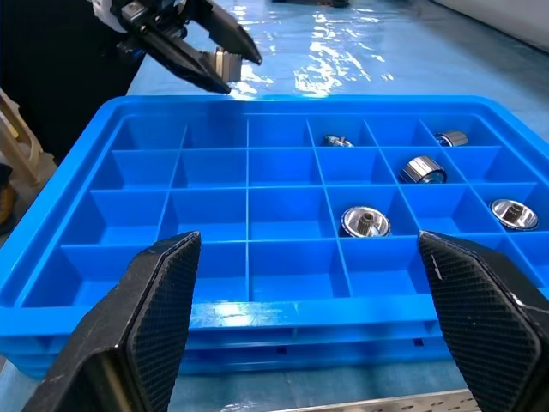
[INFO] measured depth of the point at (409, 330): 15.9 cm
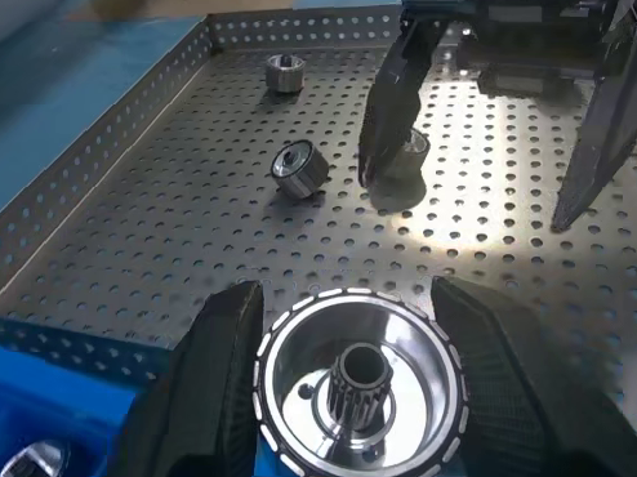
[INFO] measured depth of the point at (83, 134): 37.3 cm
